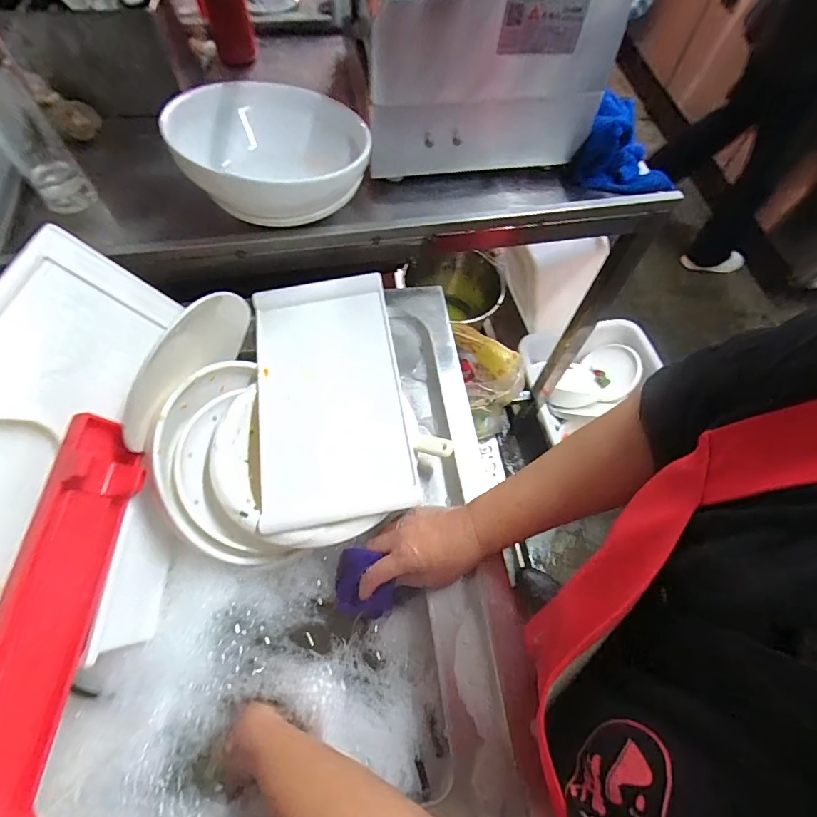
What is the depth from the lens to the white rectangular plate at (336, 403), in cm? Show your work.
Edges: (336, 279), (336, 523)
Real span across the line of sight ≈ 30.2 cm
Span in the image = 523 - 279 = 244 px
Focal length ≈ 440 px
Distance from the camera = focal length * real span / span in the image = 440 * 30.2 / 244 = 54.5 cm
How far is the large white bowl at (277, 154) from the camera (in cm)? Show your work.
Edges: (162, 138), (371, 138)
Real span across the line of sight ≈ 26.7 cm
Span in the image = 371 - 162 = 209 px
Distance from the camera = focal length * real span / span in the image = 440 * 26.7 / 209 = 56.2 cm
